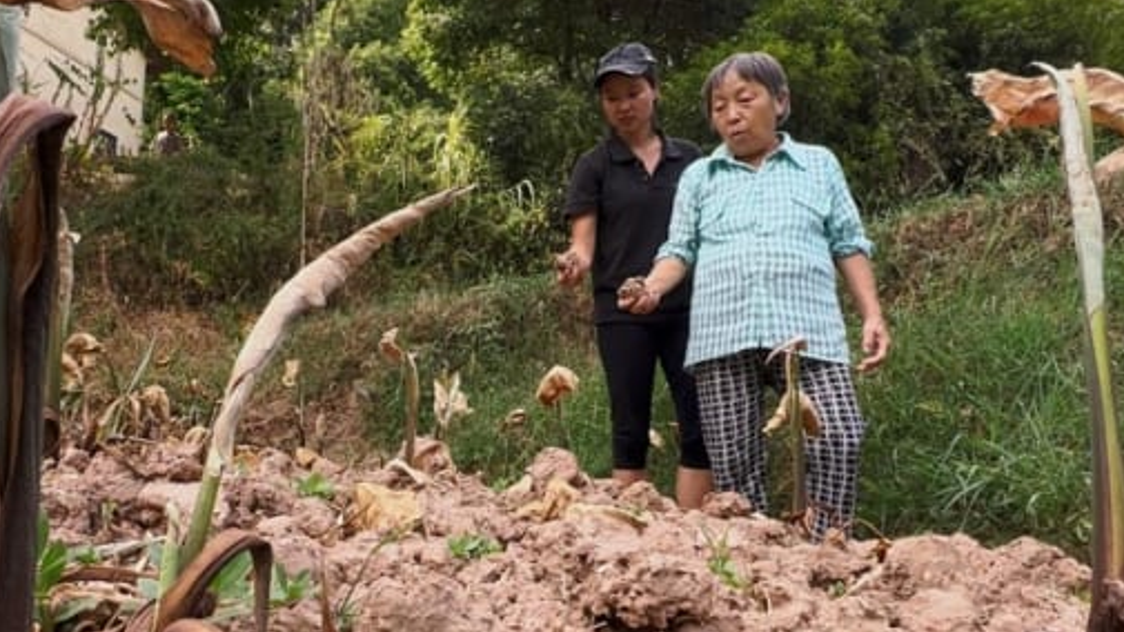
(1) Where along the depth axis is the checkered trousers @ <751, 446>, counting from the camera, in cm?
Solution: I'd estimate 303.7 cm.
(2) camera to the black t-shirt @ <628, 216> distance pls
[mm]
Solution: I'd say 3591 mm.
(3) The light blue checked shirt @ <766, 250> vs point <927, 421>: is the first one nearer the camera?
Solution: Yes
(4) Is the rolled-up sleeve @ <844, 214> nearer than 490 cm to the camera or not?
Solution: Yes
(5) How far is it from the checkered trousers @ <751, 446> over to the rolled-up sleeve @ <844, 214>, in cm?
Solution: It comes to 62.4 cm.
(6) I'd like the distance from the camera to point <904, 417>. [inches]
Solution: Depth: 158.0 in.
